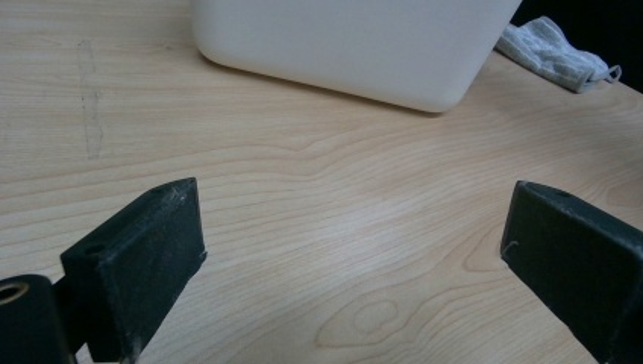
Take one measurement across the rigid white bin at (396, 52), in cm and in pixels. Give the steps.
Physical span ≈ 22.7 cm
Edge pixels: (205, 56), (487, 56)
Span in pixels = 487 − 205 = 282 px
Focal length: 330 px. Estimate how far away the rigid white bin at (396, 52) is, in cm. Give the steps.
Distance = focal length × physical span / span in pixels = 330 × 22.7 / 282 = 26.6 cm
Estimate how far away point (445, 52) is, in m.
0.25
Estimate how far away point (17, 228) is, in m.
0.14
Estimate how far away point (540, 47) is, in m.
0.48
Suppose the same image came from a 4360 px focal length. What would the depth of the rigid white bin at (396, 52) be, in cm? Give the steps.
Distance = focal length × physical span / span in pixels = 4360 × 22.7 / 282 = 351.0 cm
